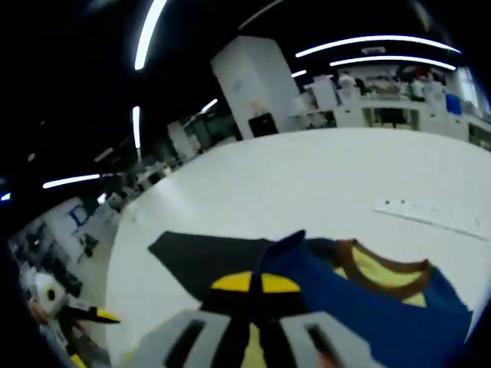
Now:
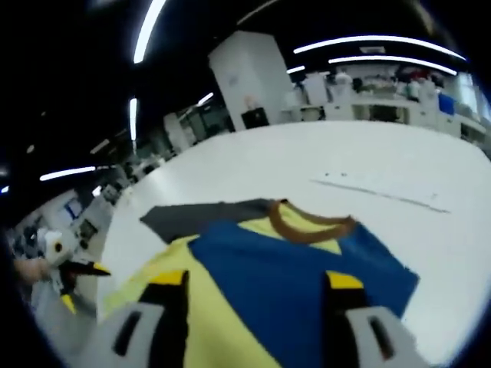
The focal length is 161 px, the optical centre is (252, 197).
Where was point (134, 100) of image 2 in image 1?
[137, 108]
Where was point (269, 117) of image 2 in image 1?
[277, 123]
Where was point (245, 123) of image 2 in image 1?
[252, 129]
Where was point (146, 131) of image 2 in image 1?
[150, 140]
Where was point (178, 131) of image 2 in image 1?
[182, 138]
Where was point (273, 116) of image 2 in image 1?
[281, 121]
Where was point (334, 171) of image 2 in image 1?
[391, 196]
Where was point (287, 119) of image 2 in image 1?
[295, 125]
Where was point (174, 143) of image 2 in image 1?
[179, 151]
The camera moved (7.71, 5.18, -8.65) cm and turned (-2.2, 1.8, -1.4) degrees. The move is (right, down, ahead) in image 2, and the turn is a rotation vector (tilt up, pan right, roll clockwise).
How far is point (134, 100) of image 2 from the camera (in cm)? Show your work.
Match in image 1: (137, 108)
Lens distortion: too large to triangulate
Depth ≈ 260.6 cm
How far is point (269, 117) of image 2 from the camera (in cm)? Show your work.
Match in image 1: (277, 123)
Lens distortion: too large to triangulate
Depth ≈ 243.8 cm
